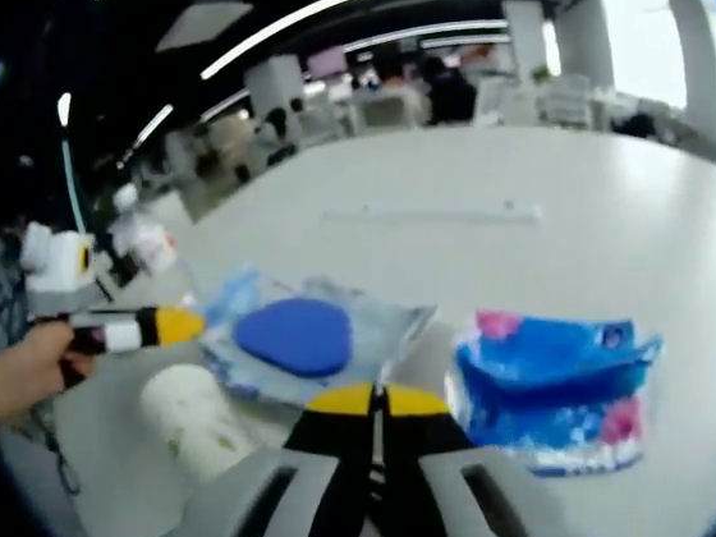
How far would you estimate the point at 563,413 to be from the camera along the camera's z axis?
0.104 metres

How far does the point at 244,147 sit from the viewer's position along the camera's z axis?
4028mm

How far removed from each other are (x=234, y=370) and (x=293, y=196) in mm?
420

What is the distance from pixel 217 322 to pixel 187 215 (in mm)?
1882

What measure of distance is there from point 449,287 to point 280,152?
2923 mm

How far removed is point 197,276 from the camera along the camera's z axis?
0.371 metres

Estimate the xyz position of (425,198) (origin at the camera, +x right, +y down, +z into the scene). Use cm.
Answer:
(9.3, -9.8, 36.3)

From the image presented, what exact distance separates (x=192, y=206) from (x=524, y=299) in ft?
15.701

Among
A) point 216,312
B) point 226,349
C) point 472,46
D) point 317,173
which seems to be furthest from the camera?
point 472,46

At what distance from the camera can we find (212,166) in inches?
159.30

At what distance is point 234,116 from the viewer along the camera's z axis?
12.770ft

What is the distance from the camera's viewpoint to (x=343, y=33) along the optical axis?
11.946ft

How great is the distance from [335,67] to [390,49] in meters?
0.699

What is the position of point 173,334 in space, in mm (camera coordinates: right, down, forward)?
(-155, 55, 184)

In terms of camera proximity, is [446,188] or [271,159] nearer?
[446,188]

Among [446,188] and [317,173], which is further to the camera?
[317,173]

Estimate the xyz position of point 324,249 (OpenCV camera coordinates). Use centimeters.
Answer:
(-4.1, -2.2, 32.4)

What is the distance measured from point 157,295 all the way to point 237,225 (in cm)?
20.8

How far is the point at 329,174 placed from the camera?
0.586m

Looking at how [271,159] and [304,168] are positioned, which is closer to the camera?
[304,168]

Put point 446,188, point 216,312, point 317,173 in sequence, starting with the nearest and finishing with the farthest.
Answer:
point 216,312 → point 446,188 → point 317,173

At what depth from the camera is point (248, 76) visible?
3.658m

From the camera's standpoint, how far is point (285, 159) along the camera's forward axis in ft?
8.886
